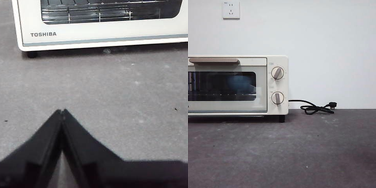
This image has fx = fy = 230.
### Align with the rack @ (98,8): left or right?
The answer is right.

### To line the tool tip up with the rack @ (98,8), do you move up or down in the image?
Up in the wrist-cam view.

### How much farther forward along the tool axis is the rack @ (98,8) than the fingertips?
256 mm more.

